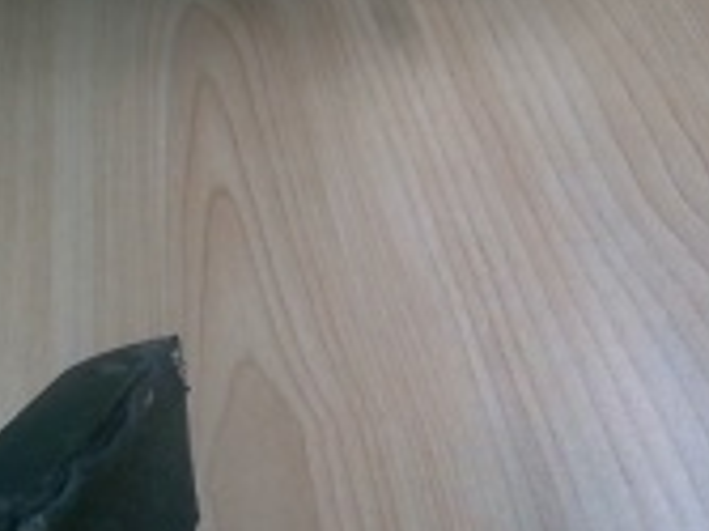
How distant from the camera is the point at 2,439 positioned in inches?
3.07

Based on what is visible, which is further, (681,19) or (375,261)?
(681,19)

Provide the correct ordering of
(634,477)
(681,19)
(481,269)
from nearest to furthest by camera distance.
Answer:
(634,477) → (481,269) → (681,19)

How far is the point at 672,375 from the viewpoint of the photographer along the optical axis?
0.657 feet

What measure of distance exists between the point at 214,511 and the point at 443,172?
0.358 feet

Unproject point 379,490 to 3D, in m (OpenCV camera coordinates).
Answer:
(0.006, 0.048, 0.195)

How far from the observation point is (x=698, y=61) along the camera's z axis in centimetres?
26.5

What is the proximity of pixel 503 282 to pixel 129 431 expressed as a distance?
0.153 m

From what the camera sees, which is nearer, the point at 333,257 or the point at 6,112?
the point at 333,257

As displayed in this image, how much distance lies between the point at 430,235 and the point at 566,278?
3.7cm

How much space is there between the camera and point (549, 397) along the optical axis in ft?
0.664

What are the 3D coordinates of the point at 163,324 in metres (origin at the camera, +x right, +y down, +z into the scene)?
(-0.046, 0.015, 0.234)

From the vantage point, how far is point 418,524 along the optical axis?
0.188m

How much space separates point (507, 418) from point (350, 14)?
0.511ft

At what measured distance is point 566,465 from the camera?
0.627 ft

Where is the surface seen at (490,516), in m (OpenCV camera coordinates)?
(0.028, 0.052, 0.187)

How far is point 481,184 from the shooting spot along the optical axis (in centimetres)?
24.7

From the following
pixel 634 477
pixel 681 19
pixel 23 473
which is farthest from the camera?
pixel 681 19

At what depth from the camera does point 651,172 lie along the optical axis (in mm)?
240

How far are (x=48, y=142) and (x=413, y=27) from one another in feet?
0.376

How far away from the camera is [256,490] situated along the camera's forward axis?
200 mm

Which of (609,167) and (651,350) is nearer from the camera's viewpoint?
(651,350)

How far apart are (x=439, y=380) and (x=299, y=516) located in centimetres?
4.4
